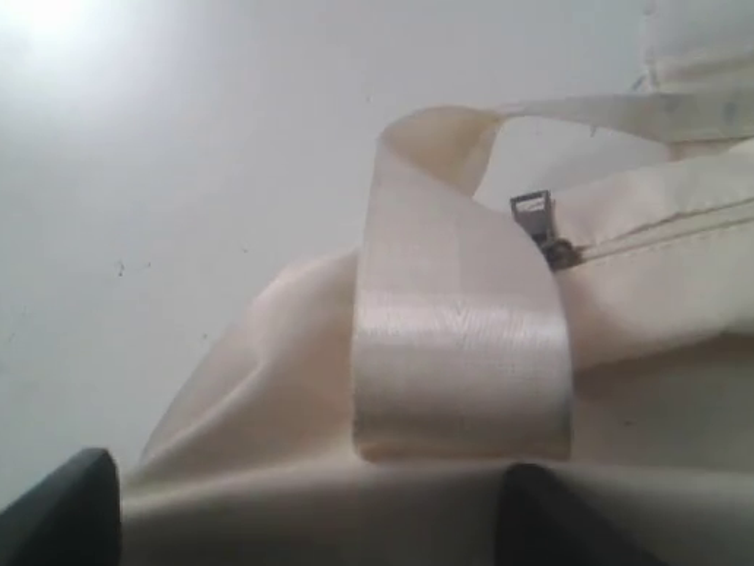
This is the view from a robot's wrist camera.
<question>What's the move from fingertips to the small grey zipper slider @ x=534, y=211, per gripper axis? Tell me briefly.</question>
<answer>6.2 cm right, 3.1 cm up and 9.4 cm forward in the gripper frame.</answer>
